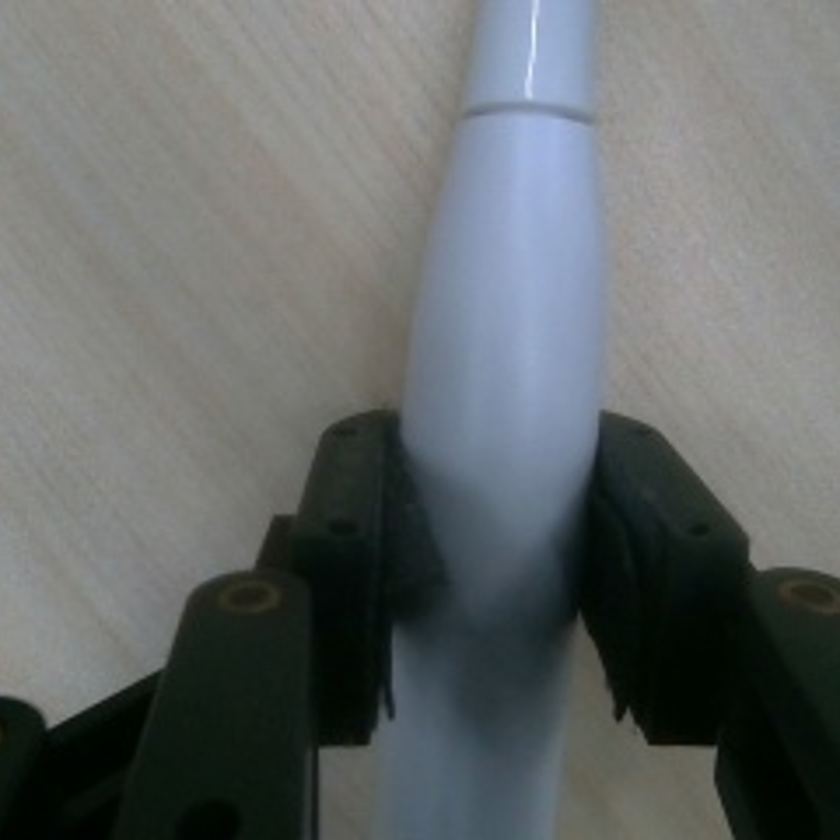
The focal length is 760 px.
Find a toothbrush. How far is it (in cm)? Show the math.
Pixel: (502, 386)
Opposite edges: (403, 414), (595, 425)
Span in the image = √((595 - 403)² + (425 - 414)²) = 192 px
Physical span ≈ 2.1 cm
Distance = focal length · physical span / span in the image = 760 · 2.1 / 192 = 8.3 cm
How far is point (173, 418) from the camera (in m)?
0.109
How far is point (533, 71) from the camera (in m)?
0.080
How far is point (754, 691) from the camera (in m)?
0.065
